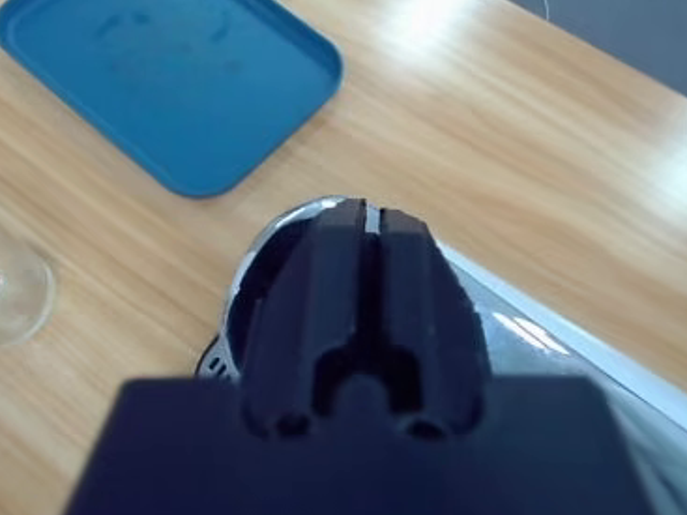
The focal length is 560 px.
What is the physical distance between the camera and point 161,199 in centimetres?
38.3

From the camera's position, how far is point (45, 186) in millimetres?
384

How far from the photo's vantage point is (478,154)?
40.4 centimetres

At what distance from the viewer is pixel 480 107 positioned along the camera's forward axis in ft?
1.370

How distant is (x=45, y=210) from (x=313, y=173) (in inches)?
7.06

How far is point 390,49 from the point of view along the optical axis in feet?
1.425

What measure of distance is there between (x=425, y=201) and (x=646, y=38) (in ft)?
4.499

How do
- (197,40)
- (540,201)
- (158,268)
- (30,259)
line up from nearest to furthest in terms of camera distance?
1. (30,259)
2. (158,268)
3. (540,201)
4. (197,40)

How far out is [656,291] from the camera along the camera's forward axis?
370 mm

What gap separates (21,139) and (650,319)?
1.470ft

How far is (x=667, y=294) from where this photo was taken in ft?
1.212

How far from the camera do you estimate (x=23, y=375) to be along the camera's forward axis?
0.339 metres

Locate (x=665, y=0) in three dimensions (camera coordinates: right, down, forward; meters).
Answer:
(0.877, -0.699, 1.466)

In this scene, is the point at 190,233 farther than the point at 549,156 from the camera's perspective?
No

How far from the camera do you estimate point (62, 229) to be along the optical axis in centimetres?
37.3

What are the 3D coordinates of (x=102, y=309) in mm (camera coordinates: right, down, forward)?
(-151, 33, 355)

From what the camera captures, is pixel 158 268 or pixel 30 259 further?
pixel 158 268

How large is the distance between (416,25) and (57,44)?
0.276 meters

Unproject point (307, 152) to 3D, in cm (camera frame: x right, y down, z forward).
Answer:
(-2.5, -7.5, 40.0)

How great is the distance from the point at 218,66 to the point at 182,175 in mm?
94

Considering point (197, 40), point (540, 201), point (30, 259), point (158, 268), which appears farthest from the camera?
point (197, 40)

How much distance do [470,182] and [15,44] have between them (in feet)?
1.157

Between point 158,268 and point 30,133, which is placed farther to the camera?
point 30,133
